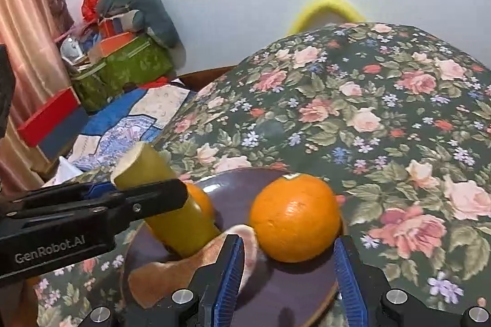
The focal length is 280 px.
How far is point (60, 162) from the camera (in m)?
0.640
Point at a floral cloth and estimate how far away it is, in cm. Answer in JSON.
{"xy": [419, 140], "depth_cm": 29.1}
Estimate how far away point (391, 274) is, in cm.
18.1
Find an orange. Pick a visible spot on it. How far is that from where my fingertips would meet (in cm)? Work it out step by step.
Where the fingertips would meet: at (288, 253), depth: about 12.9 cm
Orange: at (293, 215), depth: about 18.1 cm
Ahead = object depth - fingertip depth = 18.1 - 12.9 = 5.2 cm
Right of the fingertips: about 0.3 cm
Down from the fingertips: about -1.1 cm
Straight-line distance = sqrt(ahead^2 + right^2 + down^2) = sqrt(5.2^2 + 0.3^2 + (-1.1)^2) = 5.3 cm
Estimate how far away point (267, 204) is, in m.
0.192
